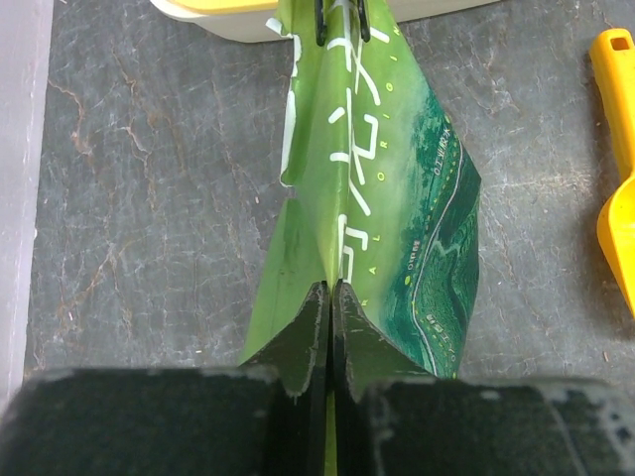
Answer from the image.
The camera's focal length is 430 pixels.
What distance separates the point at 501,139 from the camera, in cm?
32.4 centimeters
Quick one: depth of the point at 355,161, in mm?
174 millimeters
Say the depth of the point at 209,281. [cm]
38.7 centimeters
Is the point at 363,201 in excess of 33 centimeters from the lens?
No
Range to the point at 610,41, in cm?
28.6 centimeters
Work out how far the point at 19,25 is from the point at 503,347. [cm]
56.4 centimeters
